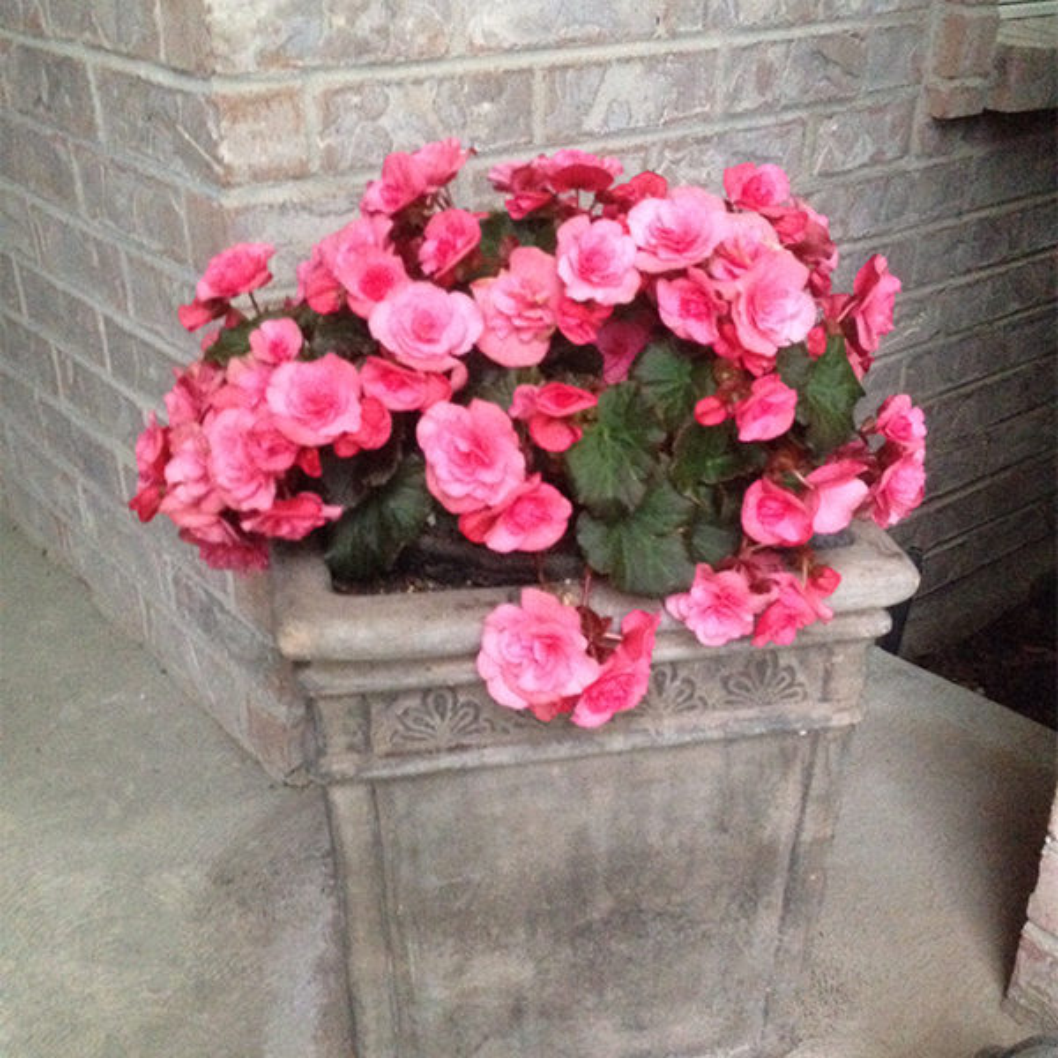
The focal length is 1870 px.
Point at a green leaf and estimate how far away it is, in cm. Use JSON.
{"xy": [614, 454], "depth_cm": 125.1}
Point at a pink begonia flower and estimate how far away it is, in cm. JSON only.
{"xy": [535, 651], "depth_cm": 123.1}
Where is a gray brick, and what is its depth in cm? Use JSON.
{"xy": [424, 117], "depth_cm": 162.5}
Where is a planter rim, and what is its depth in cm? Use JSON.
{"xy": [468, 607], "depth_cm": 126.0}
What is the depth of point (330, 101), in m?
1.569
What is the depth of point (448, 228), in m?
1.282
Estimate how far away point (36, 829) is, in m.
1.879
